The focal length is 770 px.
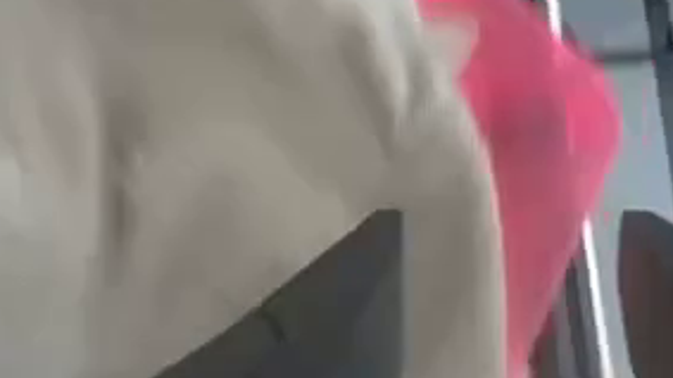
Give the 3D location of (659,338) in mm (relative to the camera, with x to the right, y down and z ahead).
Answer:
(38, 17, 87)

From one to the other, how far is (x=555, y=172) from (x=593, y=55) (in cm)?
122.7

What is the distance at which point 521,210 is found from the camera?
0.794ft

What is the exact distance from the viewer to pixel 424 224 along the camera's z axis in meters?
0.176

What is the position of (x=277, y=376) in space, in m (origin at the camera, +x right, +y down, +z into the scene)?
(-0.004, 0.015, 0.064)

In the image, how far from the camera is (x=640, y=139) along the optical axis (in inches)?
56.10

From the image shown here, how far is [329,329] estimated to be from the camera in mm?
71

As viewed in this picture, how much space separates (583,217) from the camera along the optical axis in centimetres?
23.7

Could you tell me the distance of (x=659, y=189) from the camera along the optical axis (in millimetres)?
1444

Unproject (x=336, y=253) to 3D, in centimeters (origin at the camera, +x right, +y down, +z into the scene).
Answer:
(0.0, 0.7, 9.0)

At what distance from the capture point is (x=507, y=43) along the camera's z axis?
0.222 meters

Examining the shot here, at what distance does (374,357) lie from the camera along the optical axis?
8.0cm

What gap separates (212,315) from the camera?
0.169 meters
